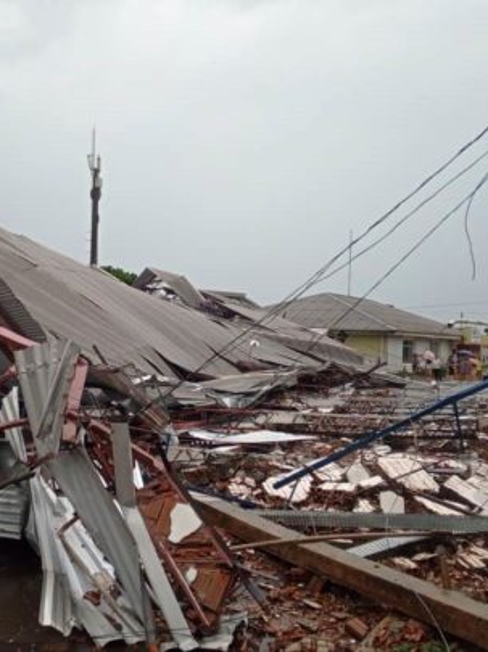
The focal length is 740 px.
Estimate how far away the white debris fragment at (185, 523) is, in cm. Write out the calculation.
Endpoints: (178, 503), (178, 543)
Actual span ≈ 23.2 cm
Span in pixels = 543 - 503 = 40 px
Distance = focal length · actual span / span in pixels = 740 · 23.2 / 40 = 429.2 cm
